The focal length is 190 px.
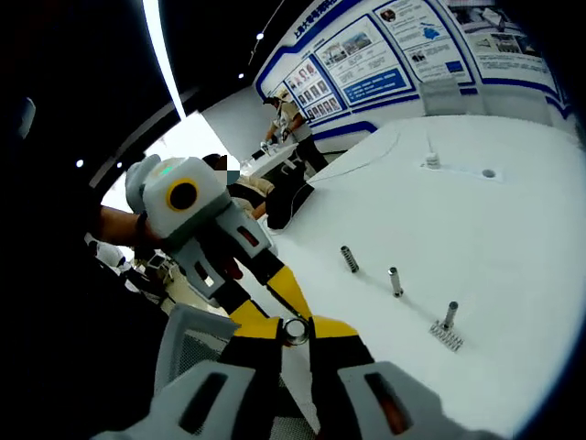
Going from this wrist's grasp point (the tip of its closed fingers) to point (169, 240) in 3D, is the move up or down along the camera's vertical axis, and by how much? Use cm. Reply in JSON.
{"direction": "up", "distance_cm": 5.0}

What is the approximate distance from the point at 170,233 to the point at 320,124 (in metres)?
3.759

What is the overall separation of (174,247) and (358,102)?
9.626 feet

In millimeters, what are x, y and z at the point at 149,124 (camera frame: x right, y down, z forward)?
(-2974, -2076, 2628)

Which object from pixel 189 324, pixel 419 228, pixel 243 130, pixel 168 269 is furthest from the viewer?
pixel 243 130

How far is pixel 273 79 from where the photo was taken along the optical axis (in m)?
3.182

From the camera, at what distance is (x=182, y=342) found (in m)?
0.223

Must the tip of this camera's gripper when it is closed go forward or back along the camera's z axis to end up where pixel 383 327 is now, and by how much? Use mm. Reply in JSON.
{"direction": "forward", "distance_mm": 96}

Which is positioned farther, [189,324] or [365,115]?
[365,115]

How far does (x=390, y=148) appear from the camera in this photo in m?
0.655

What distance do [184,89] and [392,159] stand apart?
4141 millimetres

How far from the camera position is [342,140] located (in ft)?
10.381

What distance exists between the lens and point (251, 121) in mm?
4132

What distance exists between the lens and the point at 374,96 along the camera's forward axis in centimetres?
196.3

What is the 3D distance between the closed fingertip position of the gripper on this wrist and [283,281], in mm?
28

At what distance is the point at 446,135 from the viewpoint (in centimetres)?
50.9

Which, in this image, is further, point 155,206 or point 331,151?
point 331,151

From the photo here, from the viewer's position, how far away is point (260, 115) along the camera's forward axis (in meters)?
4.178

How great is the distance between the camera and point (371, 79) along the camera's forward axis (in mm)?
1766

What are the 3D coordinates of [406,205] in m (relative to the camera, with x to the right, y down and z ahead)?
(0.247, -0.047, 0.381)

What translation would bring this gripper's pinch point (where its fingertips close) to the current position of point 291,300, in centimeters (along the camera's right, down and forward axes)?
(-0.8, -1.0, 0.5)

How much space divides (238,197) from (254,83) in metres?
4.481

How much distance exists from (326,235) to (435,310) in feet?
1.011

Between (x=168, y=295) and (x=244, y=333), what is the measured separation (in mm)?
3510

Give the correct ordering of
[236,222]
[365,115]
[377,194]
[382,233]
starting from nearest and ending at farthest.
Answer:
[236,222] → [382,233] → [377,194] → [365,115]

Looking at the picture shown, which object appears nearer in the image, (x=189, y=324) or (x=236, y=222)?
(x=236, y=222)

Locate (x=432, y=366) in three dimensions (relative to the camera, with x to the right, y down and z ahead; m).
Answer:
(0.161, 0.165, 0.139)
